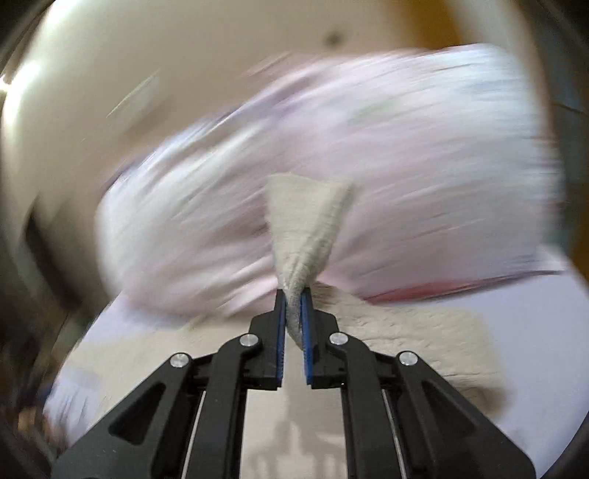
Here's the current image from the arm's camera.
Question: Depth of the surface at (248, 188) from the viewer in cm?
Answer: around 34.8 centimetres

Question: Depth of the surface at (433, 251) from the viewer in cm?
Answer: around 28.5 centimetres

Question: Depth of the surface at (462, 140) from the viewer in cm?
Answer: around 21.9 centimetres

